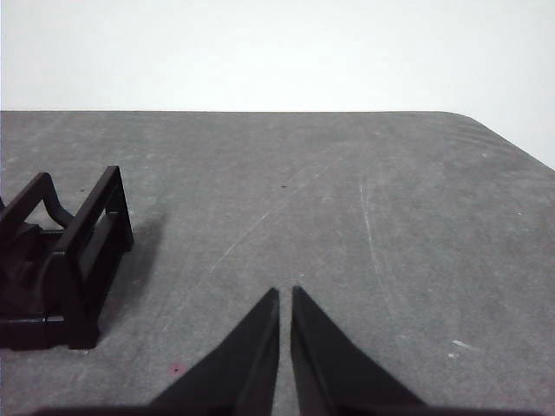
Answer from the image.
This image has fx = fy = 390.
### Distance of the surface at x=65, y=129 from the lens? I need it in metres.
Approximately 0.597m.

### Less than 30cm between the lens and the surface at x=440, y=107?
No.

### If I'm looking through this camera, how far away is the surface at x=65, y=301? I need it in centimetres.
Approximately 23.7cm.

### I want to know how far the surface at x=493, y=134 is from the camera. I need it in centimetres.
Approximately 65.8cm.

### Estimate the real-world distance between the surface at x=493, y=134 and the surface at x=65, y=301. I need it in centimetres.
Approximately 66.4cm.

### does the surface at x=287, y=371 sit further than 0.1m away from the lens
Yes.

